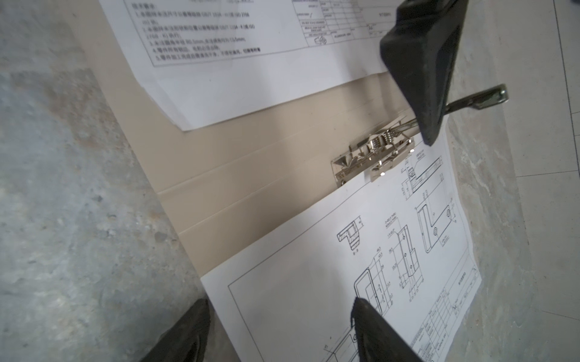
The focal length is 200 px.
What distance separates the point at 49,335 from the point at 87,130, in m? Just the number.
0.07

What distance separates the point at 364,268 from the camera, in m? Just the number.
0.16

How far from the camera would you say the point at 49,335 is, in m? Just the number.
0.07

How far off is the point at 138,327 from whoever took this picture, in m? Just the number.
0.09

